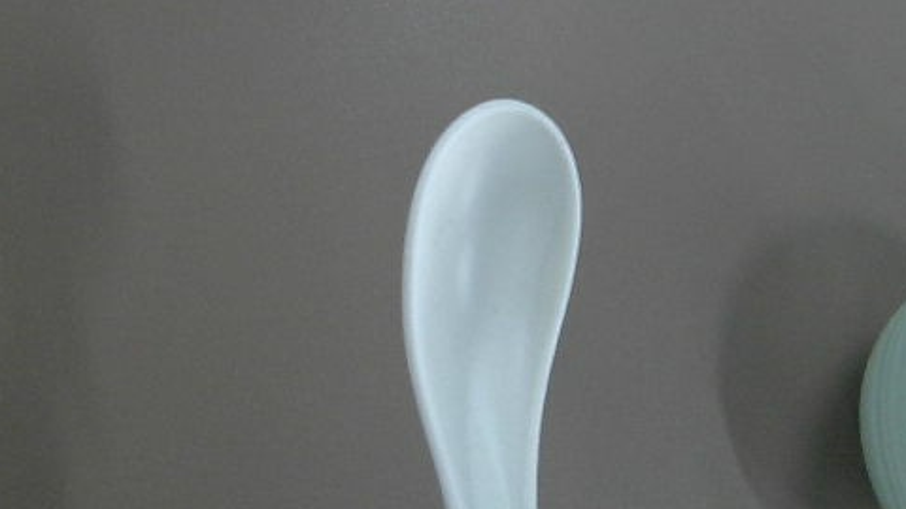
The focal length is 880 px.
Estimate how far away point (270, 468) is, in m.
0.260
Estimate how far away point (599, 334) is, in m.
0.308
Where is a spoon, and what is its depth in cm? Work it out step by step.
Pixel: (495, 215)
Endpoints: (404, 331), (553, 349)
Span in pixels = √((553 − 404)² + (349 − 331)²) = 150 px
Real span ≈ 3.0 cm
Distance = focal length × real span / span in pixels = 880 × 3.0 / 150 = 17.6 cm
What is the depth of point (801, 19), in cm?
38.6
